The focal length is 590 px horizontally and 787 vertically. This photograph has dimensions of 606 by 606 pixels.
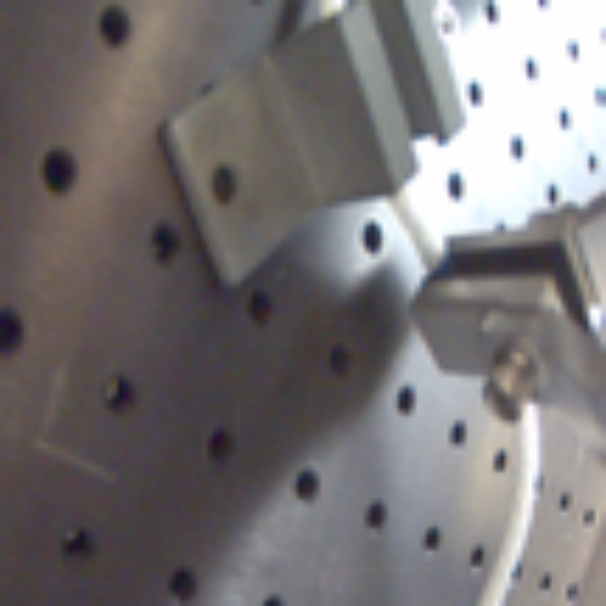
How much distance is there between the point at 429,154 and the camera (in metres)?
0.159

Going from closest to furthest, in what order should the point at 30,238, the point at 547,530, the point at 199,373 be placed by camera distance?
1. the point at 30,238
2. the point at 199,373
3. the point at 547,530

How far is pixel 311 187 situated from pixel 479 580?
0.378 ft

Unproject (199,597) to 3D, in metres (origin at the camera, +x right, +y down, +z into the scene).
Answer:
(-0.023, 0.048, 0.122)

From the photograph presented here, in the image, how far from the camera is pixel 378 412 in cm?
15.1

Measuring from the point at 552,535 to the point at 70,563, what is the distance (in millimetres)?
177

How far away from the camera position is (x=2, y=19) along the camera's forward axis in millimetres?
95

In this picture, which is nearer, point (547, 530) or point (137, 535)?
point (137, 535)

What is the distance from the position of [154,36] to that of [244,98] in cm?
2.1

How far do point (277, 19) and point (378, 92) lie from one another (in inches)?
1.33

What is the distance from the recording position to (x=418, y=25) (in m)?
0.116

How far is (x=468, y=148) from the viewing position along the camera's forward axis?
169mm

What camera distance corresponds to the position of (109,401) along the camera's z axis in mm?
117

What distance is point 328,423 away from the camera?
0.463ft

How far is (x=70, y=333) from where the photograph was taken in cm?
10.5

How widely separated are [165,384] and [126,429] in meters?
0.011

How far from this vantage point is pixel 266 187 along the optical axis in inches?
4.93

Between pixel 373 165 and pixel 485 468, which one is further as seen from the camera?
pixel 485 468

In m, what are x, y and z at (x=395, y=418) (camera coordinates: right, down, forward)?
(0.024, 0.023, 0.154)

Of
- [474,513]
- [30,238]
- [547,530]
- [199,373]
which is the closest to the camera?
[30,238]

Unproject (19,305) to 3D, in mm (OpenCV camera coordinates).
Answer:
(-52, 0, 99)

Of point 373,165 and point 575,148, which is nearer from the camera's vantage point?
point 373,165

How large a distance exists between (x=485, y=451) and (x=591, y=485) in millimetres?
83
